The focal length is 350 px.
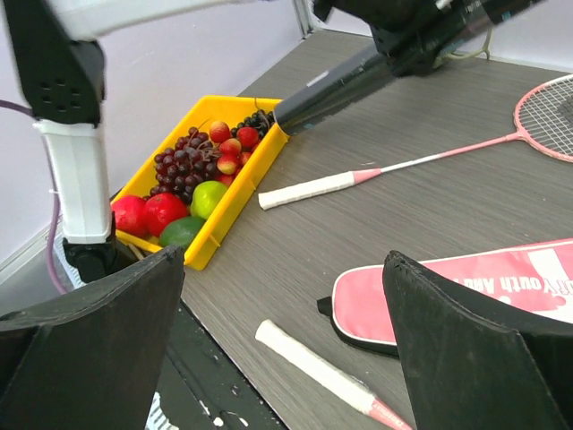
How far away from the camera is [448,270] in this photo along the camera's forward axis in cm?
43.1

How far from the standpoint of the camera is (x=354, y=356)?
0.425 m

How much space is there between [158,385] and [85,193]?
0.893ft

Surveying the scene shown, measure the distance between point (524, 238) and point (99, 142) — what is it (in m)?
0.524

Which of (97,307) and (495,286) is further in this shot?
(495,286)

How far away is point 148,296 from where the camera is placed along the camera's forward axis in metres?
0.113

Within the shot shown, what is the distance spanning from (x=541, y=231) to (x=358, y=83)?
0.309 meters

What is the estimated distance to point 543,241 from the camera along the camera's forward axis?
17.02 inches

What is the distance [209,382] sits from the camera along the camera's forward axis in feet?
1.502

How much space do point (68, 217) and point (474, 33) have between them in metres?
0.531

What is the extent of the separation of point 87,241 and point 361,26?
76.7 centimetres

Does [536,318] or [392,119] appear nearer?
[536,318]

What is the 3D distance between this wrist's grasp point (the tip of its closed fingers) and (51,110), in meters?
0.314

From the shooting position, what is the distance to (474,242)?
18.14 inches

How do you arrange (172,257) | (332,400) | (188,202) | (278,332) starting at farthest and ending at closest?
(188,202), (278,332), (332,400), (172,257)

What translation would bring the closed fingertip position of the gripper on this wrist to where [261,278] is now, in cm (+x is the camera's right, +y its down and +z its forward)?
(-3.6, 7.8, 38.2)

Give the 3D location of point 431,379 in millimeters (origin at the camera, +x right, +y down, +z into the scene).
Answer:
(41, 47, 99)

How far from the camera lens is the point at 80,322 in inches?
3.00

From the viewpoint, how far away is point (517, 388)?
63 mm

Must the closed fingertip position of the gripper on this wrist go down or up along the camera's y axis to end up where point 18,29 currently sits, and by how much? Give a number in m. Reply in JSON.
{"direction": "up", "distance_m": 0.168}

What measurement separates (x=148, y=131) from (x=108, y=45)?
198 millimetres

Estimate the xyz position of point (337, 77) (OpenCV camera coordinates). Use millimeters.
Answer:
(72, -198, 506)

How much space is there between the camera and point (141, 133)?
0.828 meters

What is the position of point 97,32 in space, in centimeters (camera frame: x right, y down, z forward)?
(-16.8, -16.1, 30.6)

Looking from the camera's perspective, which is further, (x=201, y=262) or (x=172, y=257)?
(x=201, y=262)

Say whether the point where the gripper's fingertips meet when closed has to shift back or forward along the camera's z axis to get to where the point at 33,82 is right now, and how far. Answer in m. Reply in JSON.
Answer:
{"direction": "forward", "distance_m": 0.162}

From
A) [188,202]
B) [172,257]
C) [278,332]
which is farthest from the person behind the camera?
[188,202]
